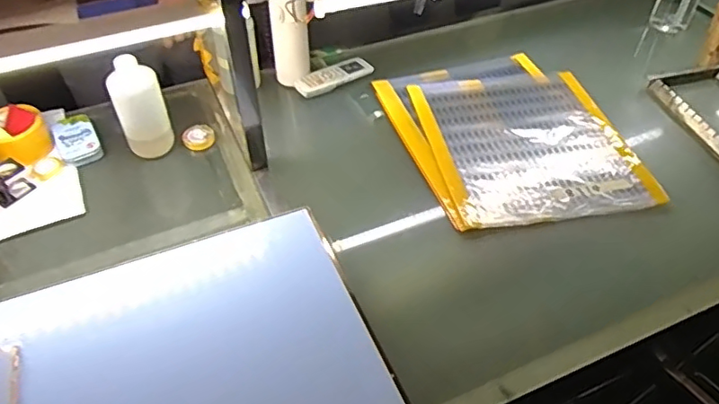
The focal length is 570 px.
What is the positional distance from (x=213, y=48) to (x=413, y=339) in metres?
0.668

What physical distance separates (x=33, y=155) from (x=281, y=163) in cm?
45.3

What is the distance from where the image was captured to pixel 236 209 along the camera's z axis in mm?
918

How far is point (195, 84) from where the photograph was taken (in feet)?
3.820

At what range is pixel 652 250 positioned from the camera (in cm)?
84.3

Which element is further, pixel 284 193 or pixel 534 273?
pixel 284 193

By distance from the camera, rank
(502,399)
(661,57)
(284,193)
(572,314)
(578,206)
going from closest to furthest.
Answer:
(502,399), (572,314), (578,206), (284,193), (661,57)

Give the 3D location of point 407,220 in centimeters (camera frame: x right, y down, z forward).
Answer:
(10.8, 4.2, 128.8)

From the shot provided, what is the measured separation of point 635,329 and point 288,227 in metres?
0.512

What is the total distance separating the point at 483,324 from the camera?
0.833 meters

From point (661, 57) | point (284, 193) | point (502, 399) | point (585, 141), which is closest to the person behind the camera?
point (502, 399)

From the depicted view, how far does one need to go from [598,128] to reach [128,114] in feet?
2.700

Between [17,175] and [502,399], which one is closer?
[502,399]

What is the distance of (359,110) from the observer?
1.179m

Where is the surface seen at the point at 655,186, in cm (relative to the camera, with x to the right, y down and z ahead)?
(48.8, -2.6, 94.1)

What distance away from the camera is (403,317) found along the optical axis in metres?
0.839

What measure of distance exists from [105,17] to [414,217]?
75.4cm

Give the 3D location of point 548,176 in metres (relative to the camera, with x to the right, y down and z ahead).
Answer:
(0.322, -0.044, 0.973)

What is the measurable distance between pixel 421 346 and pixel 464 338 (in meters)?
0.064

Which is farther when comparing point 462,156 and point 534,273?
point 462,156

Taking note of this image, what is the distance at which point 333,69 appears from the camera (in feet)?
3.740

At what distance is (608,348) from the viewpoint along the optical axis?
2.403 ft

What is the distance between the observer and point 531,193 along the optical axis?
93.1cm
